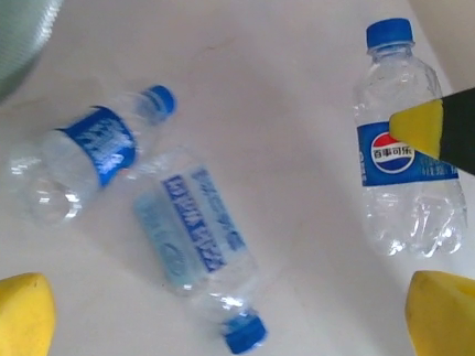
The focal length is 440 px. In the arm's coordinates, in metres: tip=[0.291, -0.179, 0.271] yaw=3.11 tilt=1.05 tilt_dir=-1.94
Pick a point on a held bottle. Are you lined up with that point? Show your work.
Held bottle: pixel (409, 161)
Spot straight below the gripper: (40, 349)
Error right in the picture ~ 0.171 m
Error up in the picture ~ 0.101 m
Picture right, in the arm's axes = (cos(yaw), sin(yaw)) = (cos(3.11), sin(3.11)) = (-1.000, 0.032)
Picture up, in the arm's axes = (-sin(yaw), cos(yaw)) = (-0.032, -1.000)
Move = error right * picture right + error up * picture up = 0.171 * (-1.000, 0.032) + 0.101 * (-0.032, -1.000) = (-0.174, -0.096) m
Goal = tip + move = (0.291, -0.179) + (-0.174, -0.096) = (0.117, -0.275) m
Distance to move = sqrt((-0.174)**2 + (-0.096)**2) = 0.199 m
Lined up (within 0.02 m)? 0.199 >= 0.02, so no
